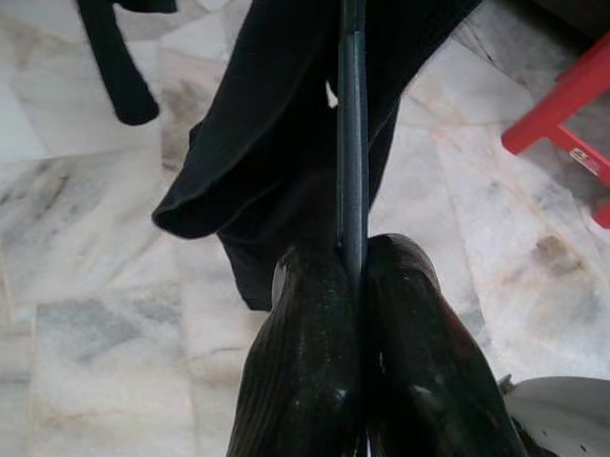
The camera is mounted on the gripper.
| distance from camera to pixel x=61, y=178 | 89.1 cm. |
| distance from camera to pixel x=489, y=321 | 84.2 cm. |
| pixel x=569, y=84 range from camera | 87.3 cm. |
